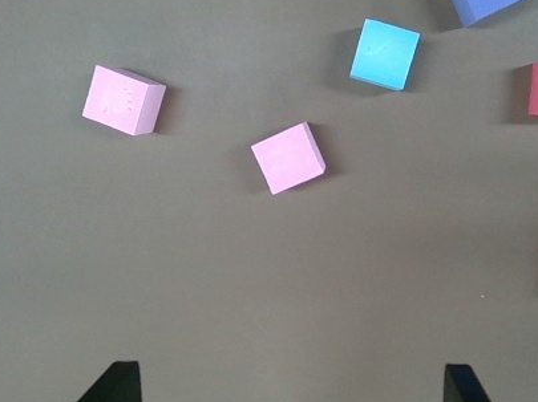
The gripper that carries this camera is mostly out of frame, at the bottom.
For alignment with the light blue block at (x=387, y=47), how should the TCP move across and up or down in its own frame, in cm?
To line the gripper up with the light blue block at (x=387, y=47) in its own frame, it should move 7.6 centimetres right and 18.9 centimetres up.
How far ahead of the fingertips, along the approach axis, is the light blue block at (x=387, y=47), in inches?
Estimated 15.7 inches.
